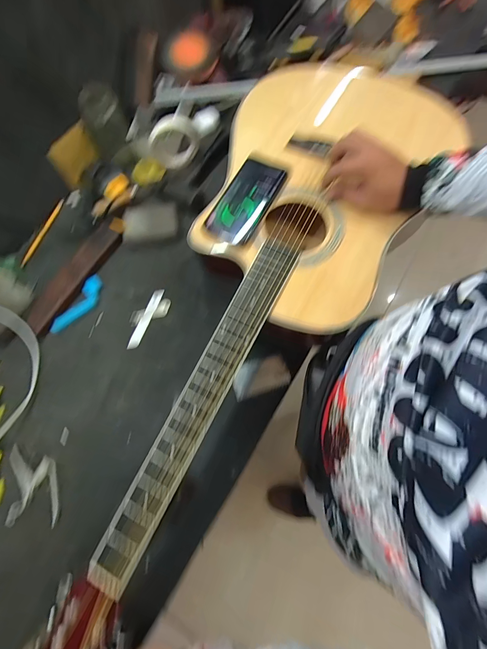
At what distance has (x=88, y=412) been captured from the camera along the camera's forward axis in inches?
19.43

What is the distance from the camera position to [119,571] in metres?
0.35

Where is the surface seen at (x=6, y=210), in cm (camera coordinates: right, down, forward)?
(-42.7, -20.6, 55.6)

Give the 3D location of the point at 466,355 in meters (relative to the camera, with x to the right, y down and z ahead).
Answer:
(0.139, 0.019, 0.191)

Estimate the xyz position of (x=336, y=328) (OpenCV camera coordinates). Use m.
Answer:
(0.127, 0.005, 0.420)

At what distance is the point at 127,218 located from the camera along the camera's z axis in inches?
23.57

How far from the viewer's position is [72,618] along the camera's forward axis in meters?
0.35

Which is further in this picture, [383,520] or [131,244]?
[131,244]

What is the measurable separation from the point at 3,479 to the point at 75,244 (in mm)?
418

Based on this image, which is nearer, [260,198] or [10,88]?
[260,198]

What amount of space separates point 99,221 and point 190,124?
26.5 cm

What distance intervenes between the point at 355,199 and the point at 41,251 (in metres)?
0.59

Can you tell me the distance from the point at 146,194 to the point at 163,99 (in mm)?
249

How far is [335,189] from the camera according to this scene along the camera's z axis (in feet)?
1.47

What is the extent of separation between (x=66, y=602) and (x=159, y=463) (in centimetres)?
19.2

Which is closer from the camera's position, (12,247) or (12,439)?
(12,439)

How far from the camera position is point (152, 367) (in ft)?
1.72

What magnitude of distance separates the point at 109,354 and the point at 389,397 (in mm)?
445

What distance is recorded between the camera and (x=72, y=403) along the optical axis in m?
0.50

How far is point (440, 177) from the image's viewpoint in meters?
0.39

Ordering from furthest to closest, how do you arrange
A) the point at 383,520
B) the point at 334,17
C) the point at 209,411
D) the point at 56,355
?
the point at 334,17, the point at 56,355, the point at 209,411, the point at 383,520

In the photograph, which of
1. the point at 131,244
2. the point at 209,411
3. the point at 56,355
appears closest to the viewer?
the point at 209,411

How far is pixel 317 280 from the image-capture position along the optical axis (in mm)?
444
